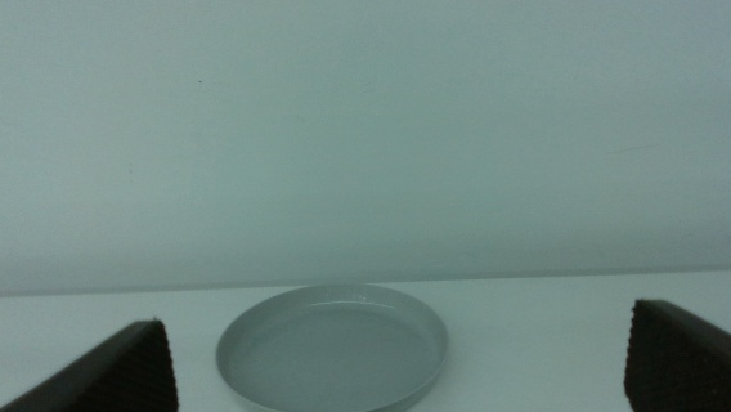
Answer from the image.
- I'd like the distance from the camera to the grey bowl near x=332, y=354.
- 500 mm
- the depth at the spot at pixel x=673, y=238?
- 692 mm
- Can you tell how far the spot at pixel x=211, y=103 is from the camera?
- 620 mm
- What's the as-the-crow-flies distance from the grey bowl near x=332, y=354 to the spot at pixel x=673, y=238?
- 448 mm
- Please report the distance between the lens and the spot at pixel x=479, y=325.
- 540 mm
